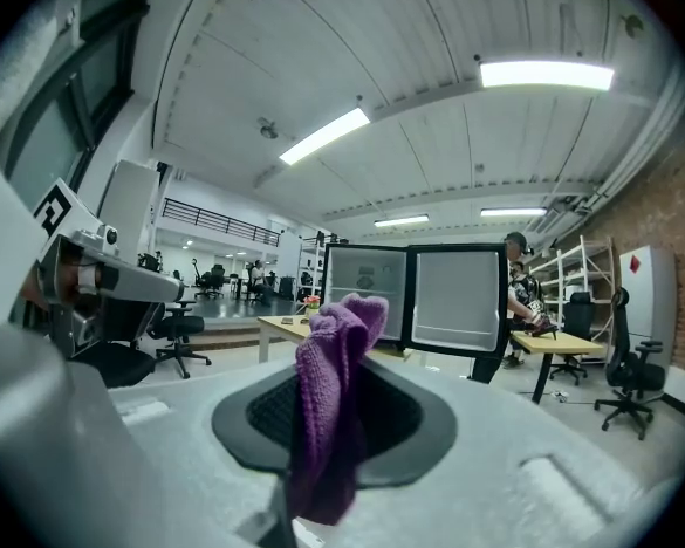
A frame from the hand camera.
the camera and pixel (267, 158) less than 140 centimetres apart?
nope
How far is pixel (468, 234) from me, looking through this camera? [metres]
It's 3.841 metres away.
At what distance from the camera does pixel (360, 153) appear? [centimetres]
That's 212.6 centimetres.
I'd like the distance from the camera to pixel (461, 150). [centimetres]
It's roughly 173.2 centimetres from the lens.
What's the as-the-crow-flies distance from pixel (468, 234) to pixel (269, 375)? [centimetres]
Straight line: 504.6 centimetres.
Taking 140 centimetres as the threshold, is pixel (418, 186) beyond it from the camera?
yep
